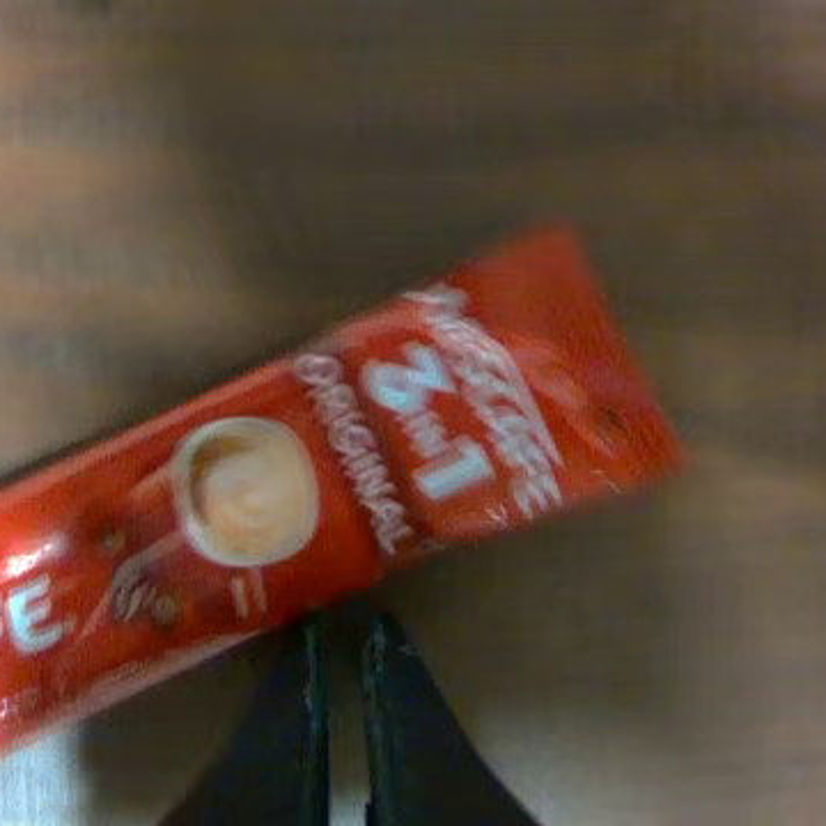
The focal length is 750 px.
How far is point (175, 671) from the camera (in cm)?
9.3
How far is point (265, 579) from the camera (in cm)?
9.1
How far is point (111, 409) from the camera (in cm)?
9.9
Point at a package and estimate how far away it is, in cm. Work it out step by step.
Location: (457, 416)
Edges: (58, 462), (160, 677)
Apparent size = √((160 - 58)² + (677 - 462)²) = 238 px
Physical size ≈ 3.0 cm
Depth = focal length · physical size / apparent size = 750 · 3.0 / 238 = 9.5 cm
